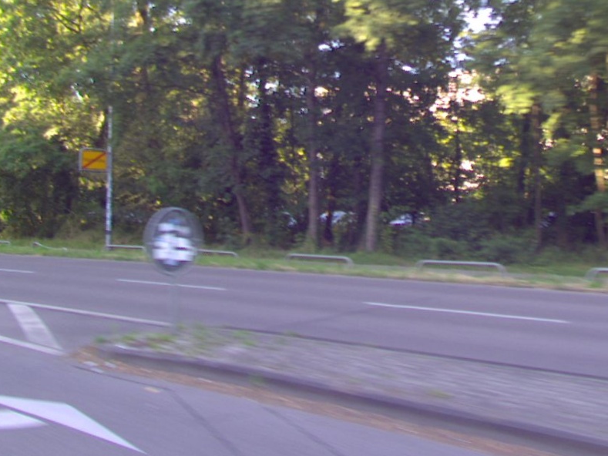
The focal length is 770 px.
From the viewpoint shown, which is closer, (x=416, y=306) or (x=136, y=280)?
(x=416, y=306)

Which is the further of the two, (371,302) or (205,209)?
(205,209)

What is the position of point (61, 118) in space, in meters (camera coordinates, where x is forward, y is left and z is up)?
(29.62, 9.16, 4.07)

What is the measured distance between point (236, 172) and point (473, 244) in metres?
7.95

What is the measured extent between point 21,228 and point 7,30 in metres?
7.68

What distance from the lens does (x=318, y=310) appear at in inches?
427

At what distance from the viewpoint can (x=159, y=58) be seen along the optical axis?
20729mm

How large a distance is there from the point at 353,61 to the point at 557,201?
1299 cm

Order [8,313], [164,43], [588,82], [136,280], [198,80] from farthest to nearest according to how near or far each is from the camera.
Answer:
[198,80], [164,43], [136,280], [588,82], [8,313]

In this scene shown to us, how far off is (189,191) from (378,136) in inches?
313

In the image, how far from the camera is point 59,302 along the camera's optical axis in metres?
12.3

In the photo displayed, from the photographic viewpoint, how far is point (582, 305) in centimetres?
1075

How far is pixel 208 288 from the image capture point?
46.9ft

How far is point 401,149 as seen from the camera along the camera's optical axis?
24.7m

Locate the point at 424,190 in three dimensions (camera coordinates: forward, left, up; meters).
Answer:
(35.43, -5.63, 1.69)

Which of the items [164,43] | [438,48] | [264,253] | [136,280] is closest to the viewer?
[136,280]

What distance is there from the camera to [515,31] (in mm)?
18508

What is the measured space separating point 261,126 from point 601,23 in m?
12.4

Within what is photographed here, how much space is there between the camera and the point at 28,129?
95.6 feet

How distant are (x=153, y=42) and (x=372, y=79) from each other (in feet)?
23.7

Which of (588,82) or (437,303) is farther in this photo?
(588,82)

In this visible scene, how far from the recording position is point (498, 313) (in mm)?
10130

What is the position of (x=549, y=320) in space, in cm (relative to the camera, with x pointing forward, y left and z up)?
(942, -305, -111)
